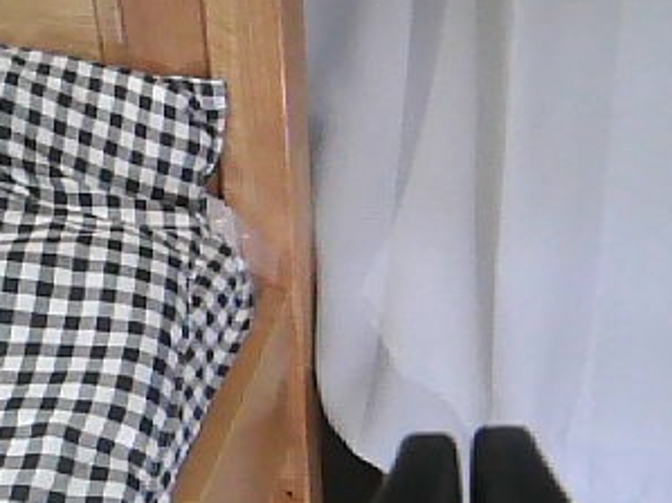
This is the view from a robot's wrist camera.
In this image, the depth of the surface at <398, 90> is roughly 99.3 cm.
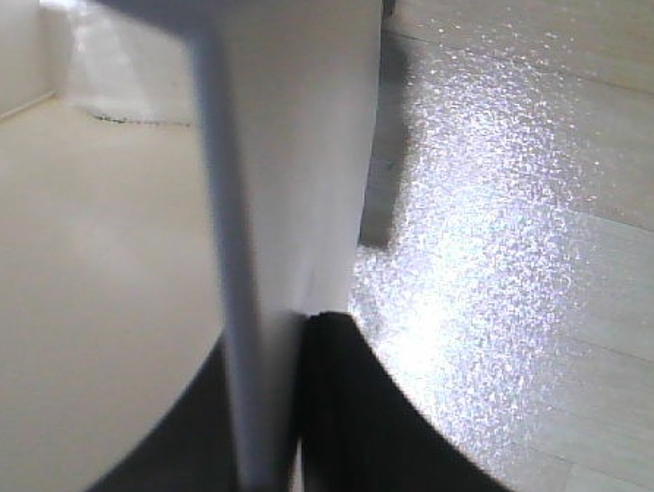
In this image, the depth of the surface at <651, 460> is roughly 77.1 cm.
